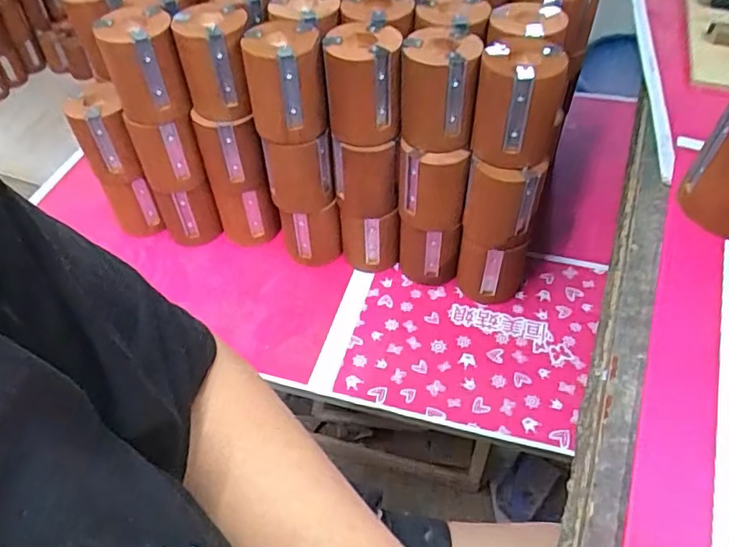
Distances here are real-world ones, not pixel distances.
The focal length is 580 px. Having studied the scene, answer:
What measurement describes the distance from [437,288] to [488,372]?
13.4 centimetres

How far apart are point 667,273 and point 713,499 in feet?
0.594

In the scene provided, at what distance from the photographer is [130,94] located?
2.087ft

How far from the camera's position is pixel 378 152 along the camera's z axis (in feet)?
2.085

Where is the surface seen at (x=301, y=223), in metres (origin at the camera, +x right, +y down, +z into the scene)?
(-0.079, -0.063, 0.729)

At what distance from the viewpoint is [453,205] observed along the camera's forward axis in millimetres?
667

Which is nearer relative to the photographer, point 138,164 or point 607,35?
point 138,164

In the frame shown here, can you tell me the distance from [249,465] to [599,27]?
1643 millimetres

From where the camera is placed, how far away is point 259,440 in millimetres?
262

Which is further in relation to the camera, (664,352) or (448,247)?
(448,247)

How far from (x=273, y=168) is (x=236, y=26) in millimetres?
158

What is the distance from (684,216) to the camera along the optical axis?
1.630 ft

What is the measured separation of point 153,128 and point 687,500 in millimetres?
619

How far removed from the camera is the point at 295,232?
0.742 m

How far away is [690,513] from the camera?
1.098ft

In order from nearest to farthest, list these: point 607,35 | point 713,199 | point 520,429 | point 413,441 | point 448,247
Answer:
point 713,199 → point 520,429 → point 448,247 → point 413,441 → point 607,35

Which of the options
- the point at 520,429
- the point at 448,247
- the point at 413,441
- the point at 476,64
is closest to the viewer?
the point at 476,64

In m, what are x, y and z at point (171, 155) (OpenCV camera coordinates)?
(-0.233, -0.143, 0.700)

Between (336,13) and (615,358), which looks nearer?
(615,358)

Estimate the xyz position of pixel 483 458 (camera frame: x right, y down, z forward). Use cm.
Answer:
(20.5, 31.8, 100.0)

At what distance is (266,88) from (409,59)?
5.97 inches

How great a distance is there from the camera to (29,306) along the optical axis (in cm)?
16.7

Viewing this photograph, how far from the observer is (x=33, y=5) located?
1.679 metres
